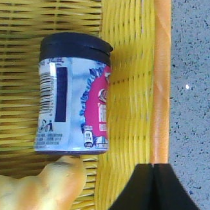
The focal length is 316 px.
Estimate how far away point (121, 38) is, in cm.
23.7
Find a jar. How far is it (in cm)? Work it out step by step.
Position in the image: (73, 100)
Endpoints: (71, 154), (76, 33)
Span in pixels = sqrt((76 - 71)^2 + (154 - 33)^2) = 121 px
Physical span: about 7.9 cm
Depth = focal length * physical span / span in pixels = 316 * 7.9 / 121 = 20.6 cm
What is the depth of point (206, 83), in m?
0.283
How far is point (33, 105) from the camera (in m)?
0.241
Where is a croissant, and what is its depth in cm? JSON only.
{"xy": [8, 204], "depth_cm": 19.6}
